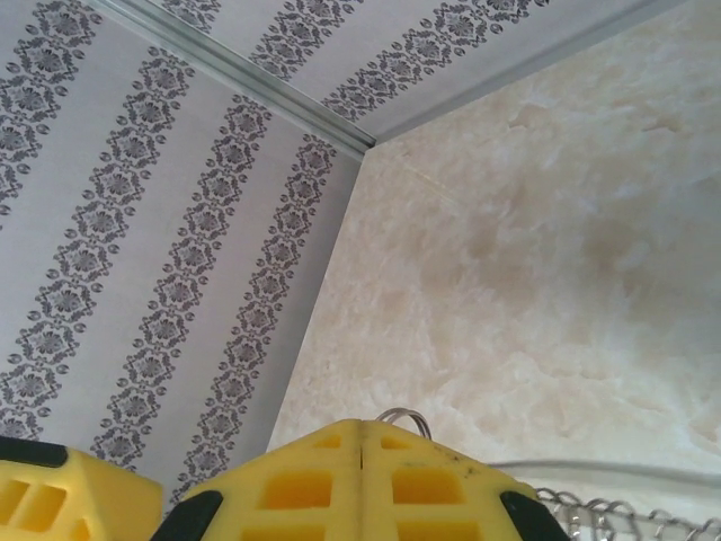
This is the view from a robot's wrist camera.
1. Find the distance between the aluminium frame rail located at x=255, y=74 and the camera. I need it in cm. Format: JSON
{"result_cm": 72.2}
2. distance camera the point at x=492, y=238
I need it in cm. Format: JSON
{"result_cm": 44.4}
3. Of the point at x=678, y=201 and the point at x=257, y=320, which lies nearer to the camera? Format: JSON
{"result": "point at x=678, y=201"}
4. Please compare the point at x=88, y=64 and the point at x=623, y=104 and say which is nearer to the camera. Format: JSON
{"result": "point at x=623, y=104"}
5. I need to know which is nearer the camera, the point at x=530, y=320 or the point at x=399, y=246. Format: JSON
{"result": "point at x=530, y=320"}
